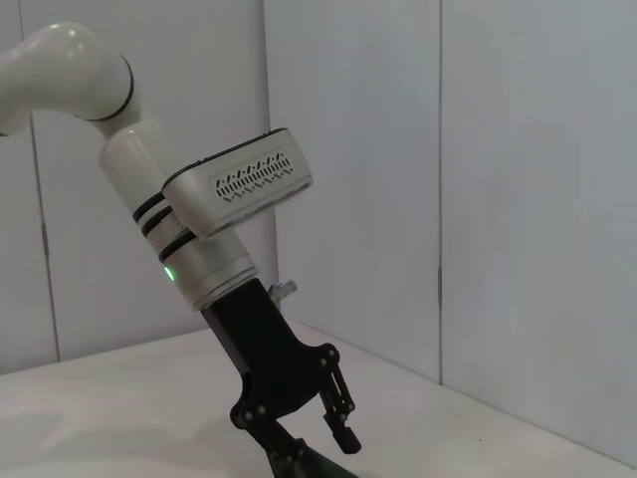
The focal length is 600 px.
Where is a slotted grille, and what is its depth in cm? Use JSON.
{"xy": [271, 168], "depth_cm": 43.0}
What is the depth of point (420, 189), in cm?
76.2
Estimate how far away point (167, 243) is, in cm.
44.4
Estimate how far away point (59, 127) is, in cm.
86.9
